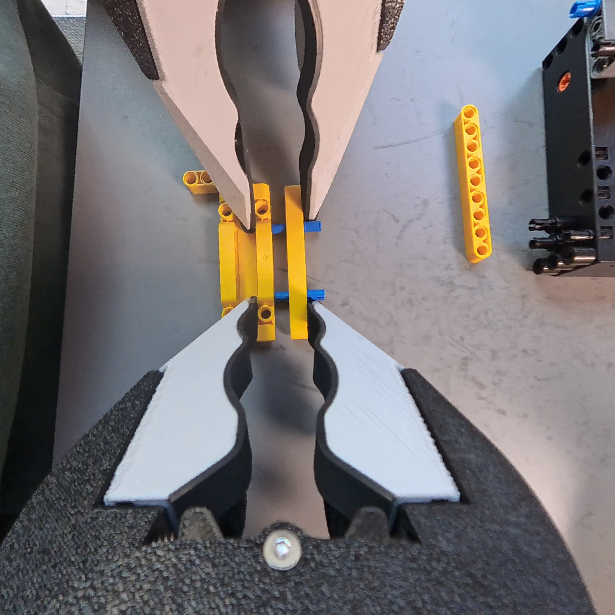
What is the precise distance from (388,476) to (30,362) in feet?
0.54

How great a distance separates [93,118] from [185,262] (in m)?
0.09

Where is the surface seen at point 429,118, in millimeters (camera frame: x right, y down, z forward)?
(57, -89, 175)

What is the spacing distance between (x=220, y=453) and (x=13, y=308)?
0.365 feet

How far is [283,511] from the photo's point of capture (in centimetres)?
14.2

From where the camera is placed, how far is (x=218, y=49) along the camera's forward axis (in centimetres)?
10.8

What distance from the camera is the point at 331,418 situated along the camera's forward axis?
3.08 inches

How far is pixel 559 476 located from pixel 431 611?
0.482ft

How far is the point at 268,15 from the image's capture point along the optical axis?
0.589 ft

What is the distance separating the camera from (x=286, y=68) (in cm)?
17.6

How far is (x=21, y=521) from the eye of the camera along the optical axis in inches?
2.06

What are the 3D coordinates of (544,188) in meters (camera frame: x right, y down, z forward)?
(0.110, -0.054, 0.171)

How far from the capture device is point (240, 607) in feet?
0.14

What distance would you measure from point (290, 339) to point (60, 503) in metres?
0.11

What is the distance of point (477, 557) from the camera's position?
0.174ft

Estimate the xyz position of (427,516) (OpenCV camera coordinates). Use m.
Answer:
(0.021, 0.038, 0.059)

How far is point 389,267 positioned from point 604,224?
0.08m

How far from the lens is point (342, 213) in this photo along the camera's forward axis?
0.543ft
